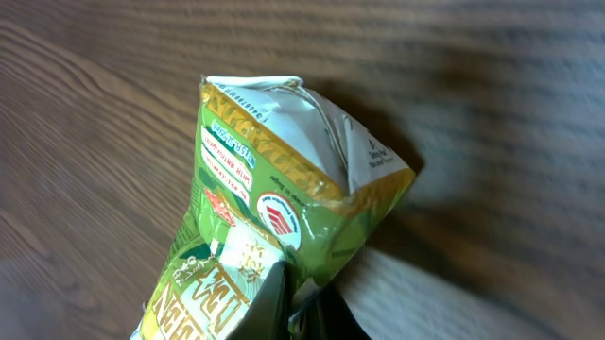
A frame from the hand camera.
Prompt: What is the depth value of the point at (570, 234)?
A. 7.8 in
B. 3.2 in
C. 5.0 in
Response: B.

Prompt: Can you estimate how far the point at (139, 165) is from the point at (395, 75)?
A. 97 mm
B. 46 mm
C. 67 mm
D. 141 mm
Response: D.

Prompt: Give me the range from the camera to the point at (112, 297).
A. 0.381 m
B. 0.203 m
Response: B.

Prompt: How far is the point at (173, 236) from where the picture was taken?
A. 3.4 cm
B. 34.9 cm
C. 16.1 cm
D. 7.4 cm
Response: C.

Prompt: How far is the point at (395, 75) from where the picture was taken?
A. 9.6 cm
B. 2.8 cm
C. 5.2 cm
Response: A.

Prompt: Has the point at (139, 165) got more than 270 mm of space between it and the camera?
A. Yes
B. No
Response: B.

